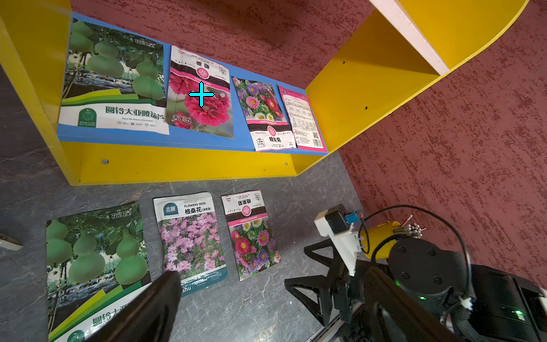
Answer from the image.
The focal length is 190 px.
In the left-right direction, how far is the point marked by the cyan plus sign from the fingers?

left 12.6 cm

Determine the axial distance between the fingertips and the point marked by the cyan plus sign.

30.4 cm

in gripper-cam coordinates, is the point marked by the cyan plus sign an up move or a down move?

up

